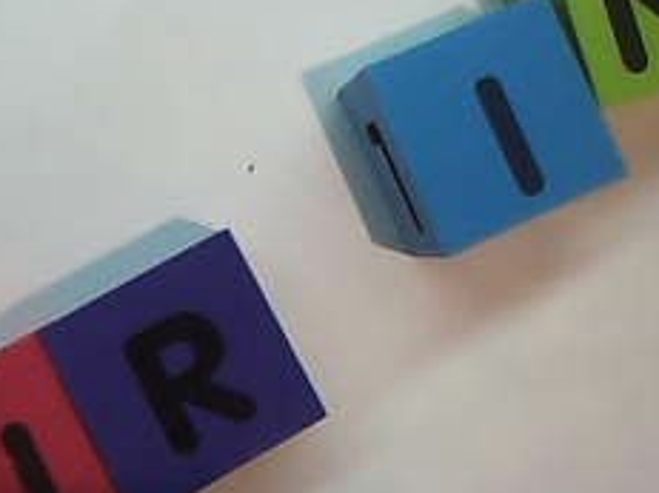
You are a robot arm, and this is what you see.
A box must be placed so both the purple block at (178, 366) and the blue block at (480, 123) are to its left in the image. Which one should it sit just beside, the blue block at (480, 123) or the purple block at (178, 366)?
The blue block

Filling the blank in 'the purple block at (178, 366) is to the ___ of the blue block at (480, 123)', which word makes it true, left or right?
Left

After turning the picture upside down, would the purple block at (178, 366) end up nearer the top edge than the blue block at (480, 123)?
Yes

